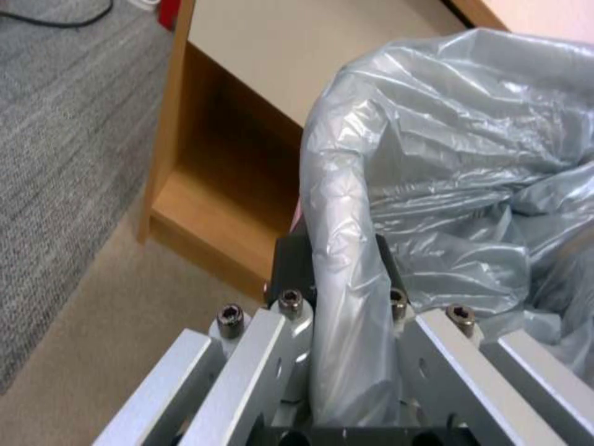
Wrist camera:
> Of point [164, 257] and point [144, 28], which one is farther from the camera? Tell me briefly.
Point [144, 28] lies farther out.
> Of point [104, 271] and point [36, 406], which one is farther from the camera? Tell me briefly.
Point [104, 271] lies farther out.
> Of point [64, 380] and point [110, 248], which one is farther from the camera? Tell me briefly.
Point [110, 248] lies farther out.
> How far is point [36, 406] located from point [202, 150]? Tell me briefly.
Roughly 0.341 m.
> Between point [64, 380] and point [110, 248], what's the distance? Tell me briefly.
They're about 0.146 m apart.
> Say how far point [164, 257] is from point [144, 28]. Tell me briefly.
It's about 0.504 m.
